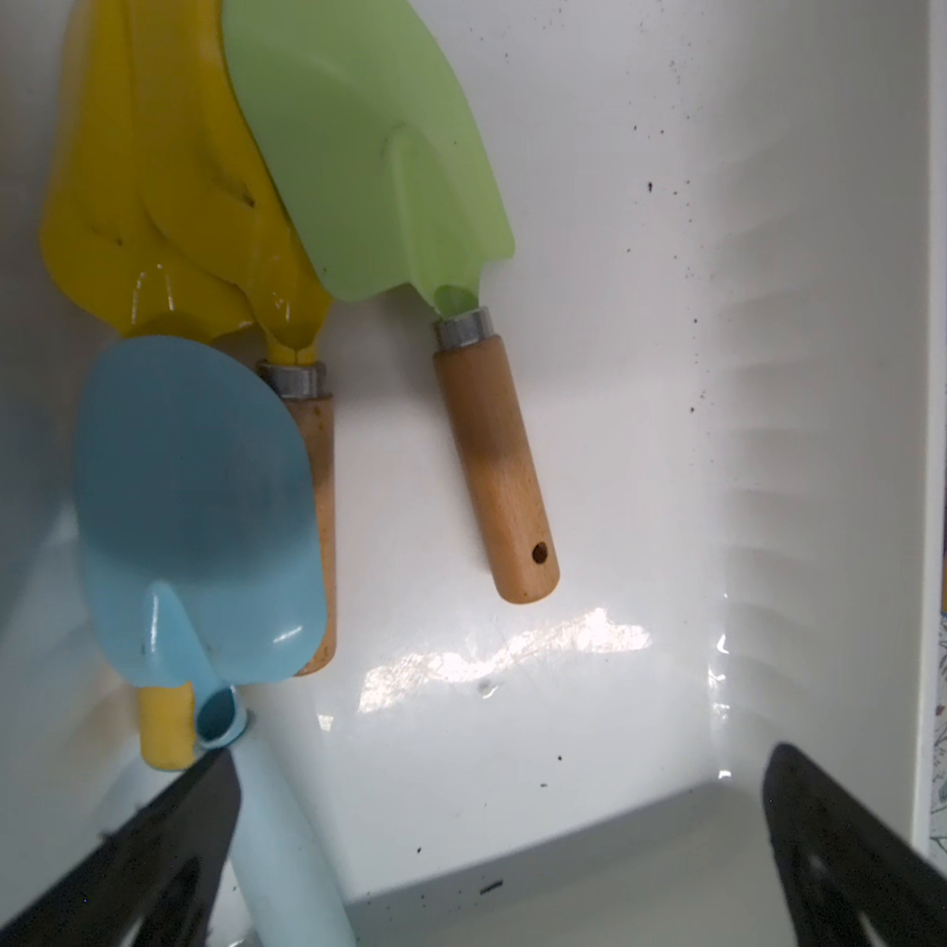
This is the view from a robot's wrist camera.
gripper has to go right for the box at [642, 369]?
yes

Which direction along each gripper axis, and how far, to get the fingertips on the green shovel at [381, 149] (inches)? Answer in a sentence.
The TCP reaches the green shovel at [381, 149] after a tool-frame translation of 1.2 inches to the left, 3.8 inches up and 3.8 inches forward.

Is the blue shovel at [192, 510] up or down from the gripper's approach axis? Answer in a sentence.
To aim directly at the blue shovel at [192, 510], the end effector must shift, in its own frame, up.

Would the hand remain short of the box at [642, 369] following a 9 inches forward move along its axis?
no

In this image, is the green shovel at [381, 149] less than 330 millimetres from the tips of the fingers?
yes

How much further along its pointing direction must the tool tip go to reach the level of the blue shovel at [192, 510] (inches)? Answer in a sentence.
Along where the gripper points, the separation between its tips and the blue shovel at [192, 510] is 2.0 inches.

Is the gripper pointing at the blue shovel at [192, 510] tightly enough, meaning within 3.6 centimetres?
no

